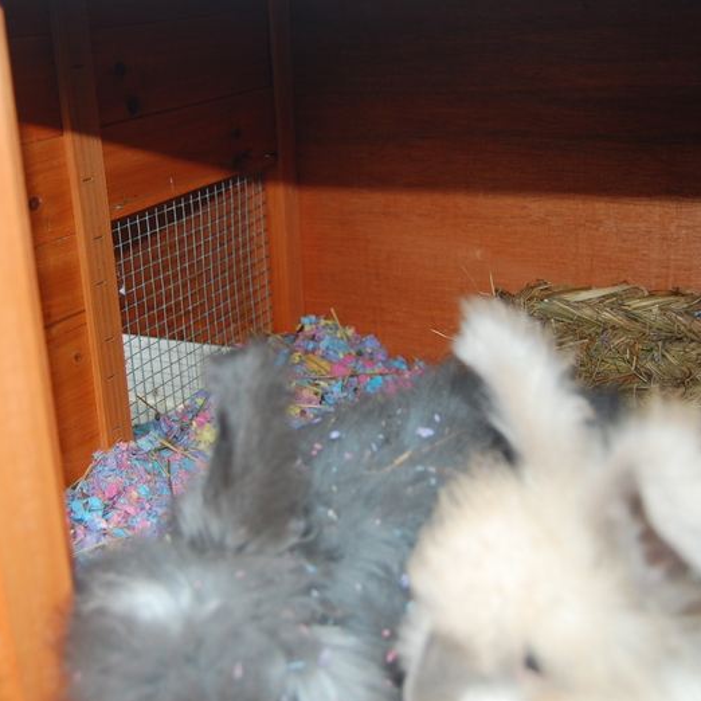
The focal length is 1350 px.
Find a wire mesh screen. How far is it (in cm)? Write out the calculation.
Location: (190, 288)
Opposite edges: (138, 422), (232, 177)
Size in pixels = √((232 - 138)² + (422 - 177)²) = 262 px
Actual size ≈ 21.0 cm
Distance from the camera = focal length × actual size / size in pixels = 1350 × 21.0 / 262 = 108.2 cm
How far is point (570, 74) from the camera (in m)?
0.99
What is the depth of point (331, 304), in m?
1.17
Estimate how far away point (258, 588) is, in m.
0.63
